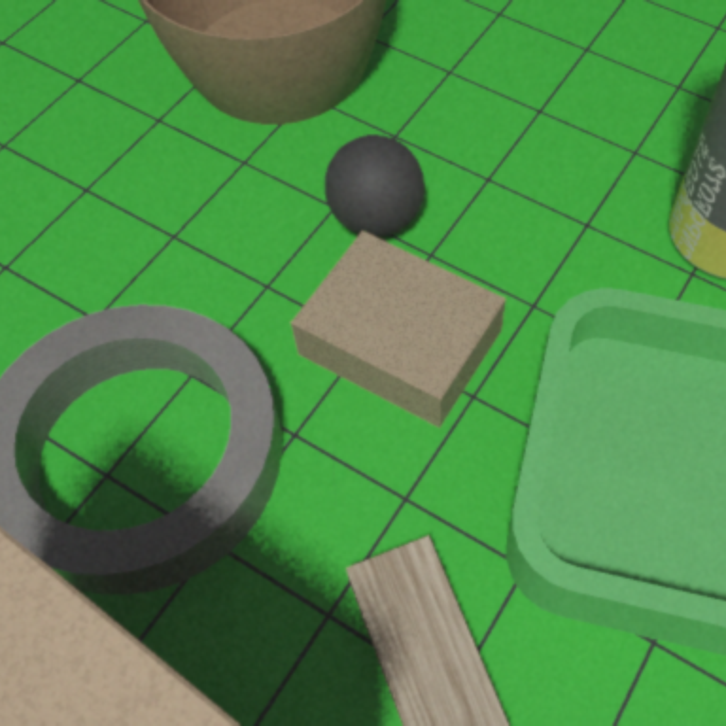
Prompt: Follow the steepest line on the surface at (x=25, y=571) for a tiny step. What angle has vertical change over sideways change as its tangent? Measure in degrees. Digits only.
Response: 0

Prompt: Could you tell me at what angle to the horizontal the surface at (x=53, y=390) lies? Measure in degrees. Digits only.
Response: 90

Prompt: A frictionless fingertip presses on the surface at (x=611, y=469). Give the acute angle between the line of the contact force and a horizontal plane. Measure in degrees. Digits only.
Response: 90

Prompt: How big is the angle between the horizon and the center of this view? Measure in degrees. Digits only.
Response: 60

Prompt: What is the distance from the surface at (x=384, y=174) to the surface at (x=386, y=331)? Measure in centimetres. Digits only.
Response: 6.7

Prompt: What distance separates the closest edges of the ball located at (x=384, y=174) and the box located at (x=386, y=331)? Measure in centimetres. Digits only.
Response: 0.5

